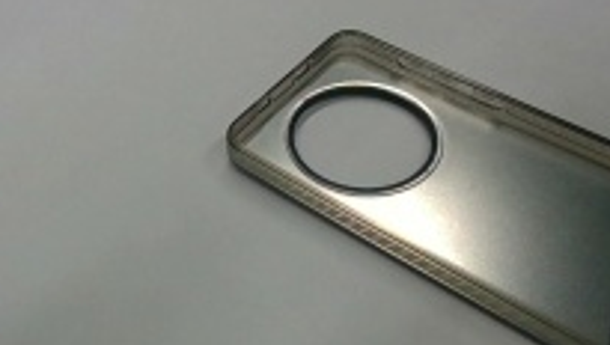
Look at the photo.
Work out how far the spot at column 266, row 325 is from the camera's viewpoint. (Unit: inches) ~7.5 in
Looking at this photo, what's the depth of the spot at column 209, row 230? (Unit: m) ~0.214 m
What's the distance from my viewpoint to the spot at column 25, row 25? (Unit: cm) ~29.5 cm
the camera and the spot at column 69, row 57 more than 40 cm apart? no
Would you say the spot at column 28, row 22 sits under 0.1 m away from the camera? no
